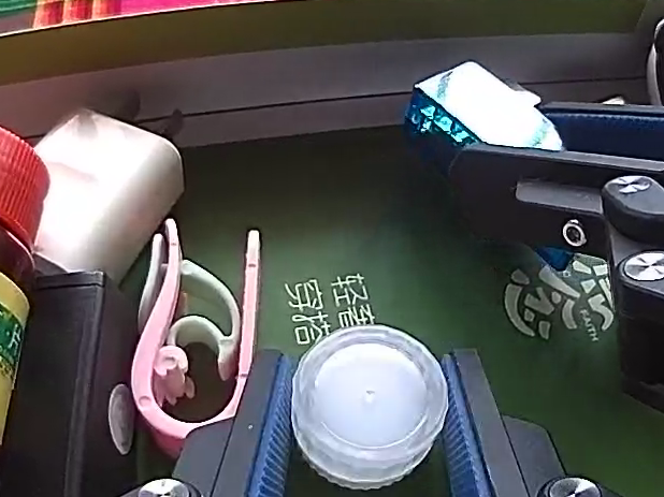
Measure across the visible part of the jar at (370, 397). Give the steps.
Real size ≈ 2.9 cm
Edge pixels: (370, 325), (370, 490)
Size in pixels = 490 - 325 = 165 px
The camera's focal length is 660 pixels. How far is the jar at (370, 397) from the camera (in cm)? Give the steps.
Depth = focal length × real size / size in pixels = 660 × 2.9 / 165 = 11.6 cm
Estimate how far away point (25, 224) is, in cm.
10.4
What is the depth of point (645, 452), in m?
0.127
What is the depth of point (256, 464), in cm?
8.6
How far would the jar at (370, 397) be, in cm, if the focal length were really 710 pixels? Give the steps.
Depth = focal length × real size / size in pixels = 710 × 2.9 / 165 = 12.5 cm
